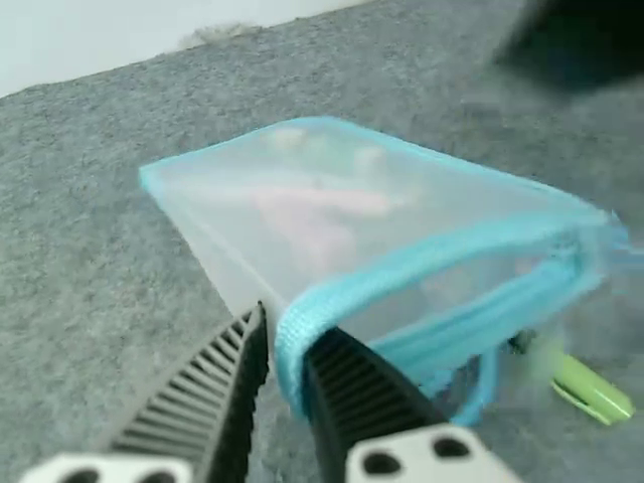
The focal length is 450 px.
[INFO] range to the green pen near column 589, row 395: 18.3 centimetres
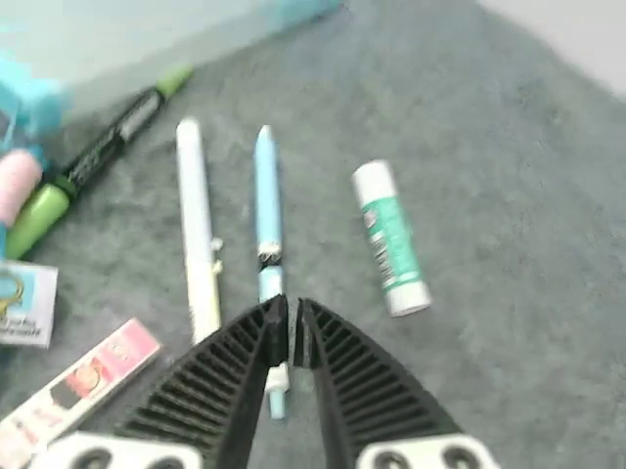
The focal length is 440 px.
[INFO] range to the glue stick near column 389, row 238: 22.7 centimetres
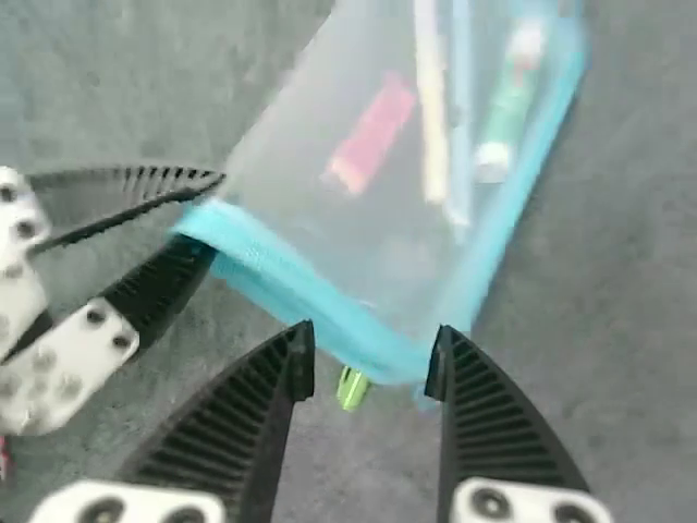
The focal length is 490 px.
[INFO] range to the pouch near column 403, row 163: 26.5 centimetres
